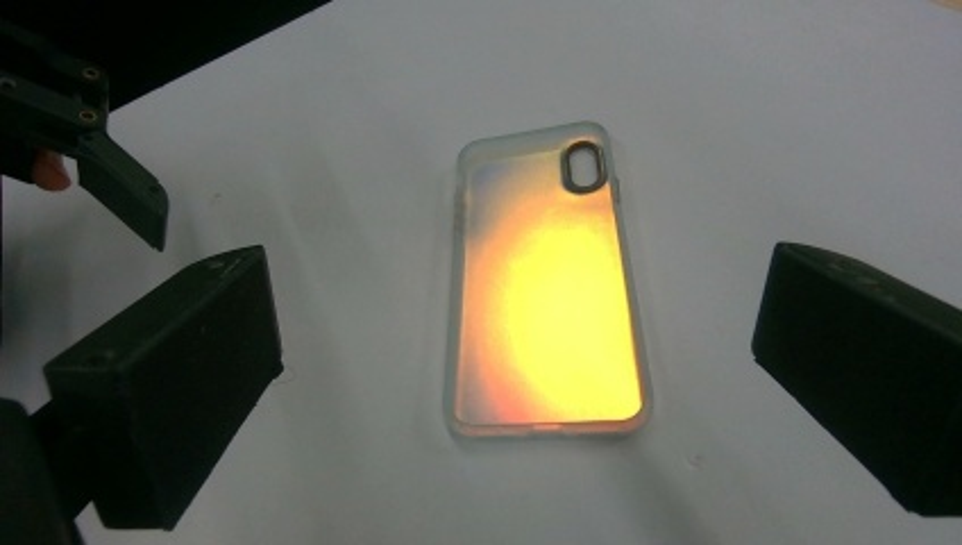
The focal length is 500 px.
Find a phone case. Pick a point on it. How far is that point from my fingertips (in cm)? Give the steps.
Where the fingertips would meet: pixel (519, 300), depth ≈ 11.2 cm
Phone case: pixel (545, 366), depth ≈ 18.7 cm
Ahead = object depth - fingertip depth = 18.7 - 11.2 = 7.5 cm
Right of the fingertips ≈ 1.6 cm
Down from the fingertips ≈ 2.9 cm
Straight-line distance = √(ahead² + right² + down²) = √(7.5² + 1.6² + 2.9²) = 8.2 cm
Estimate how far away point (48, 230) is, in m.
0.299
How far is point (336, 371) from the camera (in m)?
0.205
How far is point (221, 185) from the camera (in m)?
0.287
